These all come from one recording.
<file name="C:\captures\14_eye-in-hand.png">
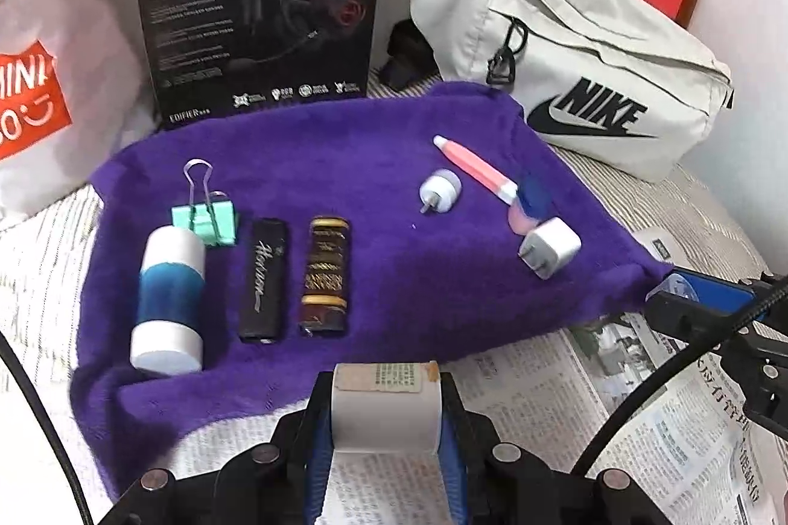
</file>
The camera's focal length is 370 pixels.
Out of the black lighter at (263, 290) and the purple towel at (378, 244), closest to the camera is the black lighter.
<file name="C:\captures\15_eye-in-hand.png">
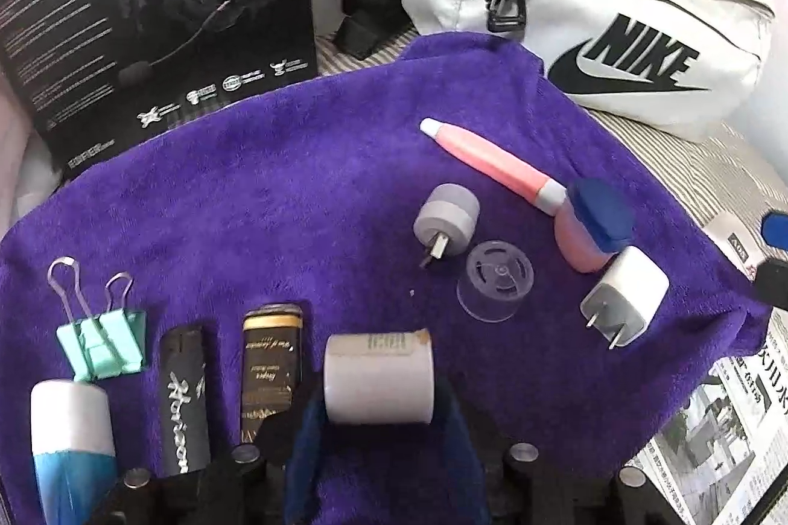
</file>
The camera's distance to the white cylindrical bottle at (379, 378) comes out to 0.102 m.
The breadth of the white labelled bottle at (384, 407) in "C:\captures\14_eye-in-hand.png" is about 0.031 m.
